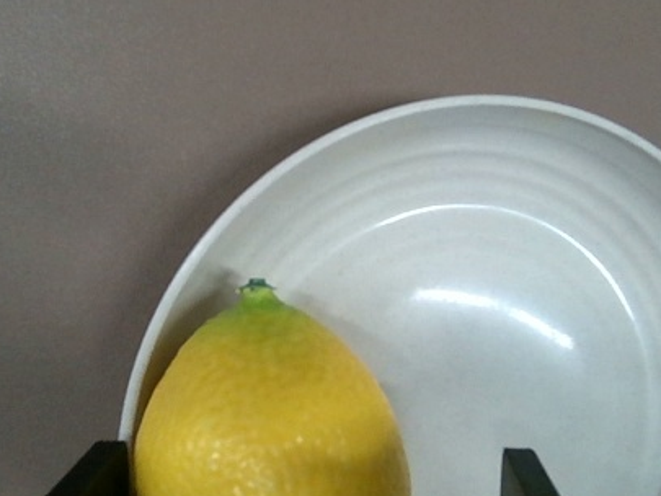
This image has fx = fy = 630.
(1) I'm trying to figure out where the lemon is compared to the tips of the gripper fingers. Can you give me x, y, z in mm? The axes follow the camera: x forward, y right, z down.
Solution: (-35, -7, -14)
